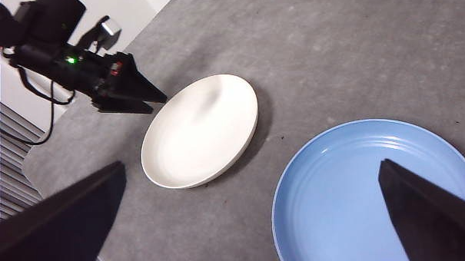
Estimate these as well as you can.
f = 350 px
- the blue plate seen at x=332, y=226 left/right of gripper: Right
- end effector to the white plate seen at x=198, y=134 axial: 36.9 centimetres
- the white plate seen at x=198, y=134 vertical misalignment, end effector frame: Down by 18.9 centimetres
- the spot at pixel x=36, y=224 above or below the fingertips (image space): Below
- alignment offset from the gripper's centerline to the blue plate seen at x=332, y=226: Right by 8.2 centimetres; down by 19.0 centimetres
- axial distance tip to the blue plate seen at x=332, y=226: 17.6 centimetres
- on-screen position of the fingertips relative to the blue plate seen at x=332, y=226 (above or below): Above
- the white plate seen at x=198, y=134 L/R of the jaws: Left
